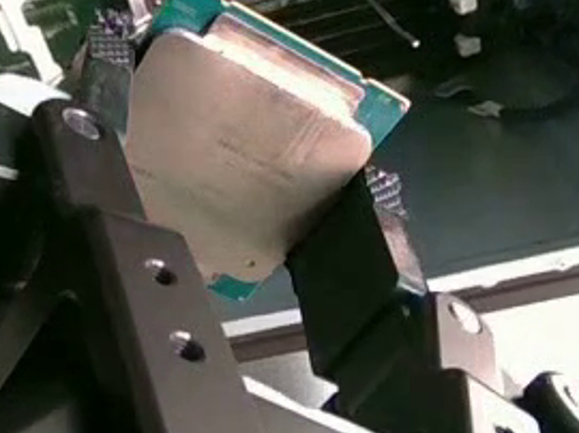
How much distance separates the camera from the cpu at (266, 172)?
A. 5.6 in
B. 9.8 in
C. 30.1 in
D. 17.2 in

A. 5.6 in

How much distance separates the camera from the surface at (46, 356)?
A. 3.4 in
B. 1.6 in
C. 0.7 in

A. 3.4 in

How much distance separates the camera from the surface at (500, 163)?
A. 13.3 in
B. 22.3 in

A. 13.3 in

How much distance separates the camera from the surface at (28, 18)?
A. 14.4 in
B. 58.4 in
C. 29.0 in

A. 14.4 in

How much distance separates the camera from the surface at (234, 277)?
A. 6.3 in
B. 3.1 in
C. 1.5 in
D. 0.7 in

A. 6.3 in

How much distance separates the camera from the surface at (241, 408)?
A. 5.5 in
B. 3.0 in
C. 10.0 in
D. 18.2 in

B. 3.0 in

